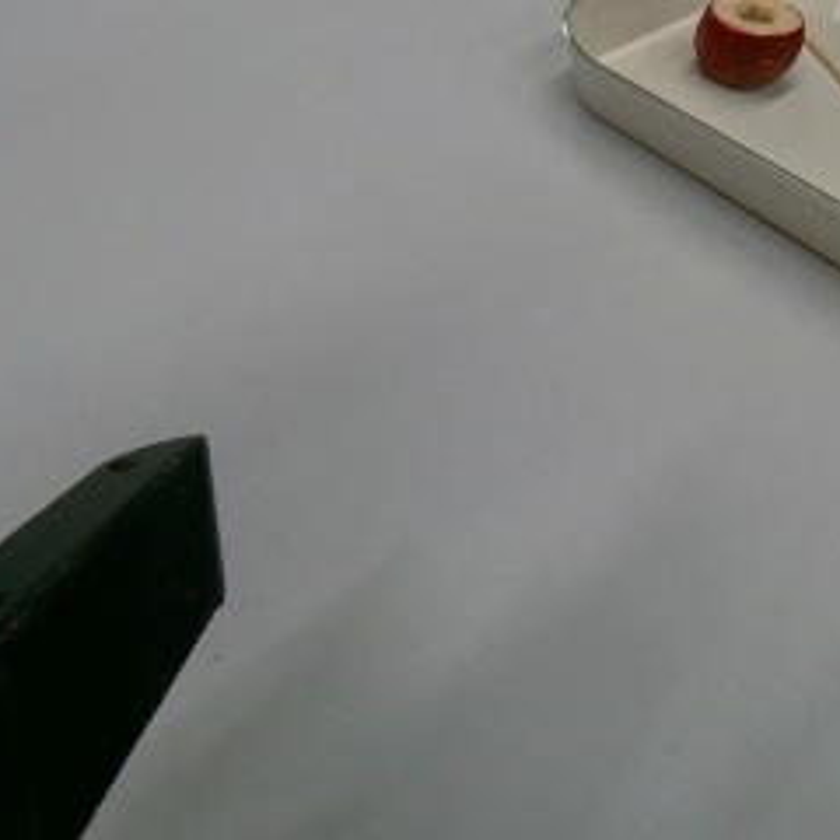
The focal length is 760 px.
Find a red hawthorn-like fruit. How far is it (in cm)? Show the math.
Location: (743, 61)
Opposite edges: (694, 45), (803, 45)
Apparent size = 803 - 694 = 109 px
True size ≈ 3.0 cm
Depth = focal length * true size / apparent size = 760 * 3.0 / 109 = 20.9 cm
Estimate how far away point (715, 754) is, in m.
0.117
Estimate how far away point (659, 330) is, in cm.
16.9
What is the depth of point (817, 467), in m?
0.149
